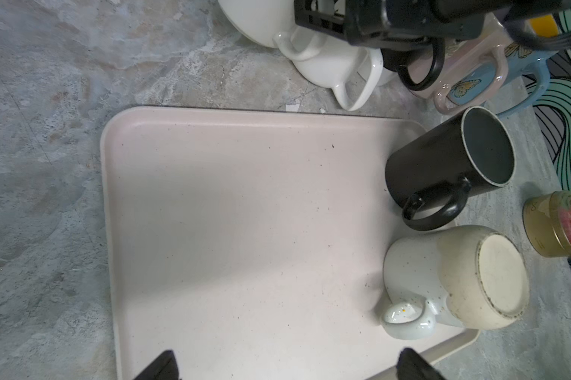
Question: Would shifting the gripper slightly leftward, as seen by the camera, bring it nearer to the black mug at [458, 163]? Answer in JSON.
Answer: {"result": "no"}

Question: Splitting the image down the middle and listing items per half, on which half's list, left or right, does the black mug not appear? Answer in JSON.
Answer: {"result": "left"}

